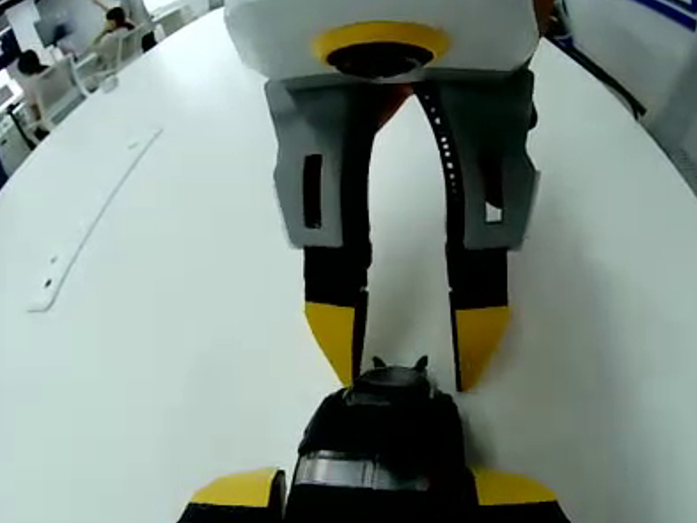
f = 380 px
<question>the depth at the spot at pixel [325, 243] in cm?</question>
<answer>14.0</answer>
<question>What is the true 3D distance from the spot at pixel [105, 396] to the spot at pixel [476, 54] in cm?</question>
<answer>26.6</answer>
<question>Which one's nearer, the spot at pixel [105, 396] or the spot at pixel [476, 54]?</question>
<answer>spot at pixel [476, 54]</answer>
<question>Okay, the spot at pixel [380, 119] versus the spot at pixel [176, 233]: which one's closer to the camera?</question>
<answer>spot at pixel [380, 119]</answer>
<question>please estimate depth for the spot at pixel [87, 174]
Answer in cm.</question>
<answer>44.3</answer>
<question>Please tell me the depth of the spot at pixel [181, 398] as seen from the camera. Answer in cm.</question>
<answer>19.1</answer>
